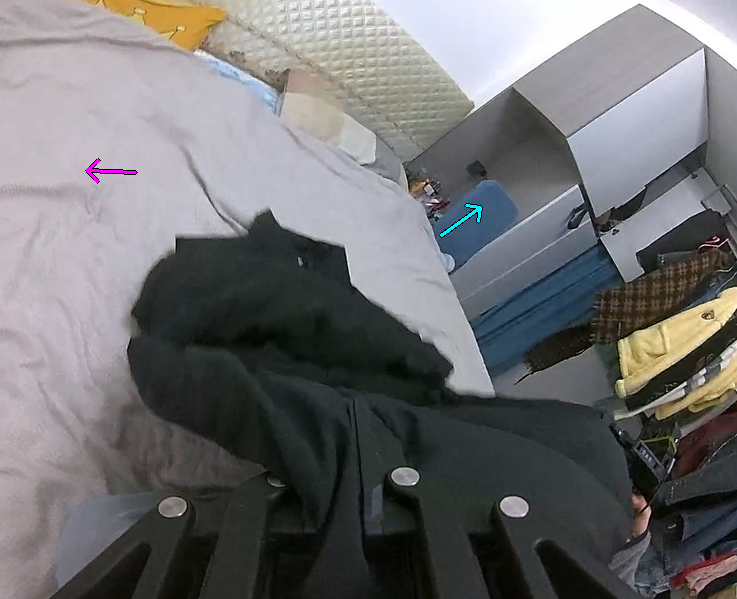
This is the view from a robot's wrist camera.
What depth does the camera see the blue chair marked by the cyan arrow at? I'd estimate 148.8 cm.
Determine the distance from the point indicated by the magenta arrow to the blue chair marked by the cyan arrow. 145.7 cm or so.
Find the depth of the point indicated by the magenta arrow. 39.5 cm from the camera.
